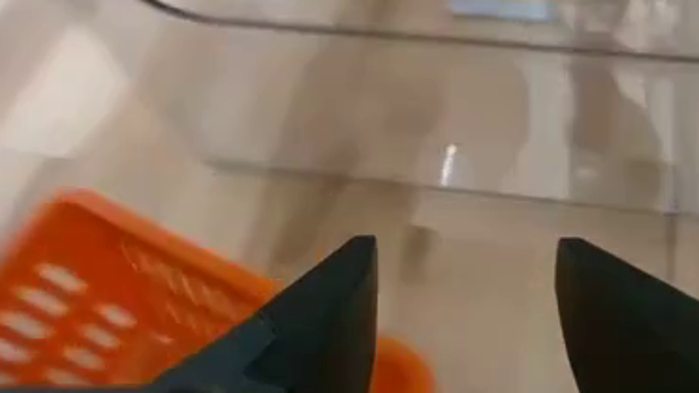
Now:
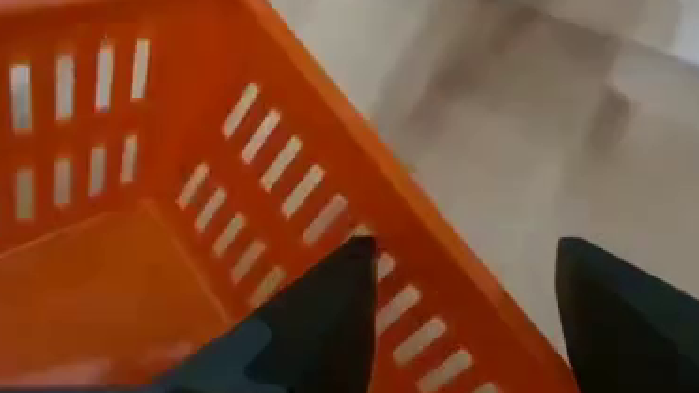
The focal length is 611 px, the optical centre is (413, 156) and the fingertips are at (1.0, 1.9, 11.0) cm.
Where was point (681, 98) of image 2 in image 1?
[469, 220]
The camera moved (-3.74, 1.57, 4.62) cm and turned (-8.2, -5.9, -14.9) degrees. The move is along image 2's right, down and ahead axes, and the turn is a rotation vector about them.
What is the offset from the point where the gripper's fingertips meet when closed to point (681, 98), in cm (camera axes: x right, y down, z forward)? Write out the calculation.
In image 1: (469, 220)
Lens distortion: small
Corrected for the turn = (469, 220) rotated by (8.2, 5.9, 14.9) degrees = (525, 154)
Shift in x = 525 − 681 = -156 px
Pixels from centre = 525 − 413 = 112 px
Depth = (focal length × move right − pixels from centre × move ahead) / shift = (611 × (-3.74) − 112 × 4.62) / (-156) = (-2285.14 − 517.44) / (-156) = -2802.58 / (-156) = 18.0 cm
Right of the camera = (x − centre x) × depth / focal length = (681 − 413) × 18.0 / 611 = 7.9 cm
Down from the camera = (y − centre y) × depth / focal length = (98 − 156) × 18.0 / 611 = -1.7 cm
Offset = (right, down, depth) − fingertips = (7.9, -1.7, 18.0) − (1.0, 1.9, 11.0) = (6.9, -3.6, 7.0) cm
Is that point where the fingertips would close? no
